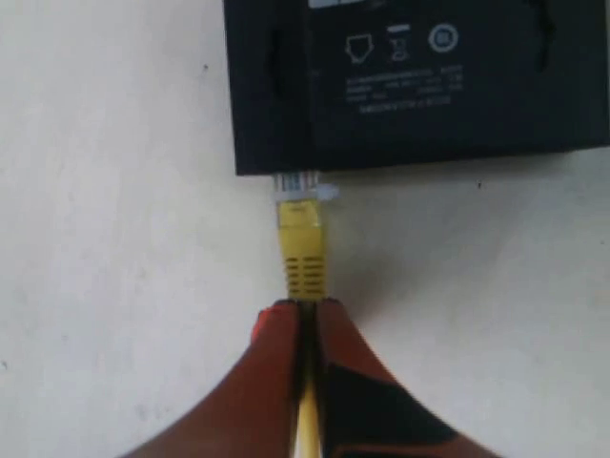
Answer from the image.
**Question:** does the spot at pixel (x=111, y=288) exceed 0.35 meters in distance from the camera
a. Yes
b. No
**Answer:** b.

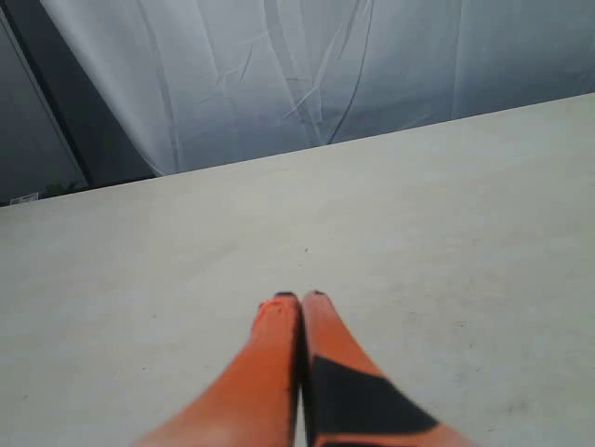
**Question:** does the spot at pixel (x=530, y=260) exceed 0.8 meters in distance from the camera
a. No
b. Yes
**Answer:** a.

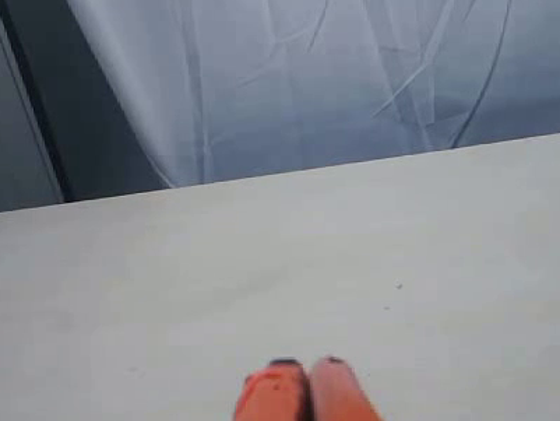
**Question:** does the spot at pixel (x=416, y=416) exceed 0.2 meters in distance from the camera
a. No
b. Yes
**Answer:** b.

